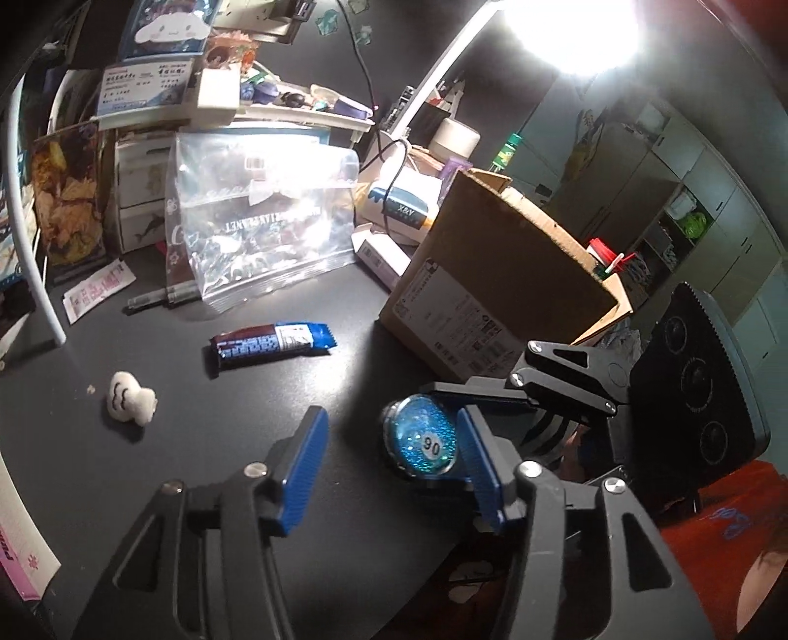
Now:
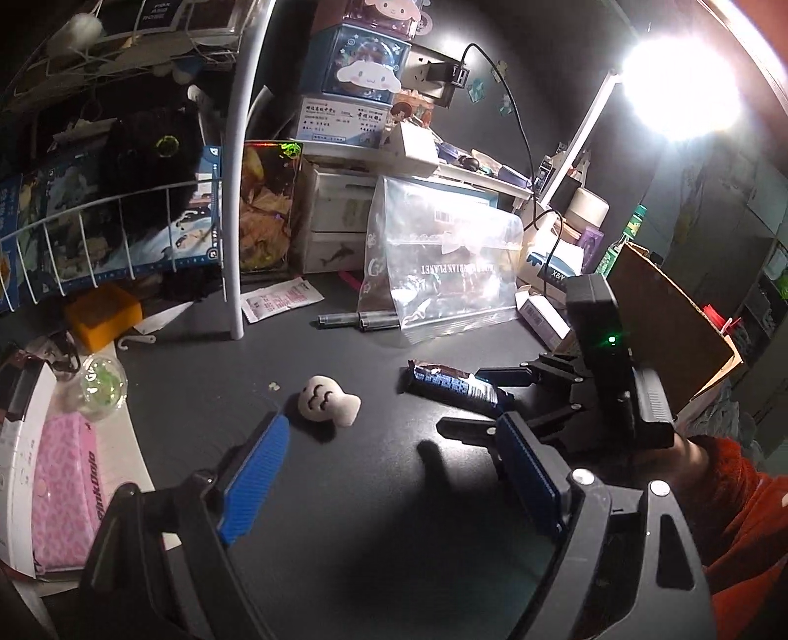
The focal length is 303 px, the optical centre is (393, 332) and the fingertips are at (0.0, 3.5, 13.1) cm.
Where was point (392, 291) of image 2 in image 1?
[190, 258]
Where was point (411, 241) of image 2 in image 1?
[209, 199]
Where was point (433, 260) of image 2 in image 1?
[240, 214]
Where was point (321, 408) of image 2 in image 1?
[122, 408]
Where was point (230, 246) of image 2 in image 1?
[24, 260]
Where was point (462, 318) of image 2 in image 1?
[281, 272]
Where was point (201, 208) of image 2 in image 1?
[7, 224]
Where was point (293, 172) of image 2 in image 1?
[92, 153]
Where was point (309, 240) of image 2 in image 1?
[119, 219]
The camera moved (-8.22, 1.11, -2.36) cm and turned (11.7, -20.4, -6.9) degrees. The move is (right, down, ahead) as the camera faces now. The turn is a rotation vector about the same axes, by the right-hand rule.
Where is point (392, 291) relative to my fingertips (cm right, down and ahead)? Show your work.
Same point in image 1: (190, 258)
Lens distortion: too large to triangulate
Estimated depth ≈ 29.6 cm
Right of the camera = (x − centre x) × depth / focal length = (392 − 393) × 29.6 / 303 = -0.1 cm
Down from the camera = (y − centre y) × depth / focal length = (291 − 332) × 29.6 / 303 = -4.0 cm
Offset = (right, down, depth) − fingertips = (-0.1, -4.0, 29.6) − (0.0, 3.5, 13.1) = (-0.1, -7.5, 16.5) cm
Between the fingers? no
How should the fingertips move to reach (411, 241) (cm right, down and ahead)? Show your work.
Same point in image 1: (209, 199)
Lens distortion: too large to triangulate
Estimated depth ≈ 30.5 cm
Right of the camera ≈ 2.0 cm
Down from the camera ≈ -9.5 cm
Offset = (right, down, depth) − fingertips = (2.0, -9.5, 30.5) − (0.0, 3.5, 13.1) = (2.0, -13.0, 17.4) cm
Between the fingers? no
